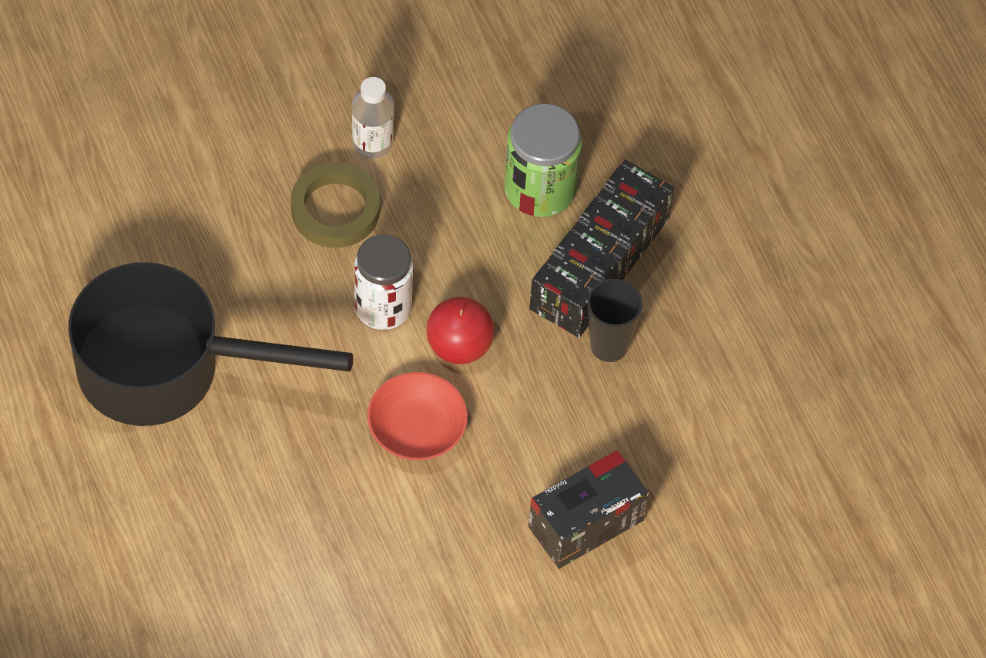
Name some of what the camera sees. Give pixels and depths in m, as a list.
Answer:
- jar (383,282): 4.065 m

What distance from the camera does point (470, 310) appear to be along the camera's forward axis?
4.096 m

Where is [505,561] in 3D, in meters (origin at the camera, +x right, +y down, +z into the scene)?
(0.015, 0.268, 4.015)

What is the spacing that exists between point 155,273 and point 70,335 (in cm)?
13.5

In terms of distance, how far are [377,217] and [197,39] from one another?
35.1 centimetres

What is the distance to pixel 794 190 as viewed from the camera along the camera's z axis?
428.2 centimetres

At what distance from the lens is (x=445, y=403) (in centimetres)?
410.3

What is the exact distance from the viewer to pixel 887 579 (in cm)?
402.1

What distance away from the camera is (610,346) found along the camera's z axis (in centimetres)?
411.0

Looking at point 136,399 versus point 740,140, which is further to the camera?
point 740,140

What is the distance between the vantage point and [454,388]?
409.4 cm

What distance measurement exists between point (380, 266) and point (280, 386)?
19.2cm

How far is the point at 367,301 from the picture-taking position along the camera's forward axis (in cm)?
410.8

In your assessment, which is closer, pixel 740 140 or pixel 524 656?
pixel 524 656

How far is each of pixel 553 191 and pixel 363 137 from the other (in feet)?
0.808

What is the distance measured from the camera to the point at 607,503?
3.973 metres

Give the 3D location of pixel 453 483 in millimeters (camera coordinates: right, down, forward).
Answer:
(-46, 180, 4063)
